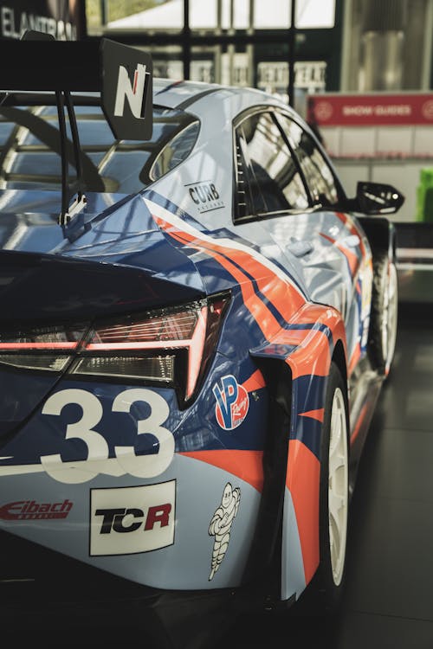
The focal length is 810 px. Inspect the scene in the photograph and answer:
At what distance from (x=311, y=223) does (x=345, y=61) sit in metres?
4.98

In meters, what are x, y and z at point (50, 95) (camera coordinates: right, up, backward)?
(-0.49, 0.68, -2.43)

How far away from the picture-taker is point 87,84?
155 centimetres

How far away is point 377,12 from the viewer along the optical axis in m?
7.27

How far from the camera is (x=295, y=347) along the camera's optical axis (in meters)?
1.89

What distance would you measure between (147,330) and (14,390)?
262 mm

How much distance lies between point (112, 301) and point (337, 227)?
72.2 inches

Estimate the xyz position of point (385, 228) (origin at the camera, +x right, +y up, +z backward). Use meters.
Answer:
(0.87, 0.49, -4.16)

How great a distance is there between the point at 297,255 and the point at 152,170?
53 centimetres

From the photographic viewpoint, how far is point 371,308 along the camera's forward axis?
3967 mm

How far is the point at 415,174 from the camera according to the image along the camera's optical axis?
7188 mm

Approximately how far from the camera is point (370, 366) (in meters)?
4.06

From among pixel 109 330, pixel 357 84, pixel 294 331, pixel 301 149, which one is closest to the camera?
pixel 109 330

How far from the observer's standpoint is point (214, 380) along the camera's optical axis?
1.59m

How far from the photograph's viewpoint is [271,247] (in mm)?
2160

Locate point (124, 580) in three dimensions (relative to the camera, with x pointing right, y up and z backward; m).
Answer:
(-0.17, -0.47, -1.48)

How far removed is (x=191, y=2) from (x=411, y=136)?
267 centimetres

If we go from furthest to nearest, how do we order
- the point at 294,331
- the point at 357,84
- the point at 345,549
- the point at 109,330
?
the point at 357,84 → the point at 345,549 → the point at 294,331 → the point at 109,330

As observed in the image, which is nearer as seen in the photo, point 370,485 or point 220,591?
point 220,591

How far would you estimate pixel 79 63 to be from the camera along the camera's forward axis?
155cm

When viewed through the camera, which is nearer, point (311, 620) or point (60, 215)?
point (60, 215)

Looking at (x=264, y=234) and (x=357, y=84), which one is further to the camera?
(x=357, y=84)

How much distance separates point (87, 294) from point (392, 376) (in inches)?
144
